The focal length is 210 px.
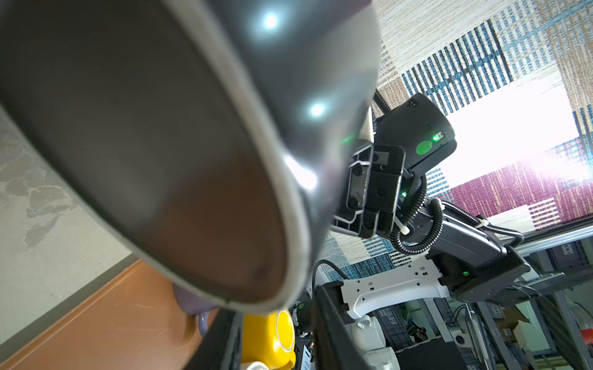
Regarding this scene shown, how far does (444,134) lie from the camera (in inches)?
7.73

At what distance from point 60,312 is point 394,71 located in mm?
777

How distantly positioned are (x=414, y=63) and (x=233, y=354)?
0.722 metres

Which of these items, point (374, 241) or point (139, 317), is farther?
point (374, 241)

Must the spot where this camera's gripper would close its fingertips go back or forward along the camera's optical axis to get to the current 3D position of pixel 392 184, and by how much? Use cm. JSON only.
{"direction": "forward", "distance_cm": 6.1}

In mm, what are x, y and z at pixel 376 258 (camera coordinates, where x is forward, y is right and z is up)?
(773, 341, -280)

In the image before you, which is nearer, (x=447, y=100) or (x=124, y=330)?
(x=124, y=330)

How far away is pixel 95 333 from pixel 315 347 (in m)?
0.262

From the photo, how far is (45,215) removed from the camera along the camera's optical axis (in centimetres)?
22.3

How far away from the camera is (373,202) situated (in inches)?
6.26

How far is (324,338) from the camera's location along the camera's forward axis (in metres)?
0.071

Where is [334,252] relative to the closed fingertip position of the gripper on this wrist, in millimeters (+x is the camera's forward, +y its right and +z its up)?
(717, 197, -221)

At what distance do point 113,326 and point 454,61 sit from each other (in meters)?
0.846

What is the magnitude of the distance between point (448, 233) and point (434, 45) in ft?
1.669

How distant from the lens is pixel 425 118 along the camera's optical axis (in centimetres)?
19.6

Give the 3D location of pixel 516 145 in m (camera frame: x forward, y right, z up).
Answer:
(0.574, 0.644, 0.086)

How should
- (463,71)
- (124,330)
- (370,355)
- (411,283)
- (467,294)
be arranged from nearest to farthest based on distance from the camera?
(124,330)
(467,294)
(411,283)
(463,71)
(370,355)

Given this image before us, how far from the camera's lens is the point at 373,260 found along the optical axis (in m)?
0.779

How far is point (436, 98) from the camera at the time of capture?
58.5cm

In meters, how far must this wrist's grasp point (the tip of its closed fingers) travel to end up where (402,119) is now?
0.195

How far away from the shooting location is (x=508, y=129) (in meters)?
0.567

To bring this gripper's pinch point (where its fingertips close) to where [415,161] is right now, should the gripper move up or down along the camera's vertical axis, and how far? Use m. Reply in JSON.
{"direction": "up", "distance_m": 0.067}

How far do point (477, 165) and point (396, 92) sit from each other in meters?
0.315

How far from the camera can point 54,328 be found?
19.4cm

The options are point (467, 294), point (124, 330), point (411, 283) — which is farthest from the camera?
point (411, 283)

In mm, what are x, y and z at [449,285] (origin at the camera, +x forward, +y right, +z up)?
(369, 295, -179)

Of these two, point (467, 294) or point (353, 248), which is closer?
point (467, 294)
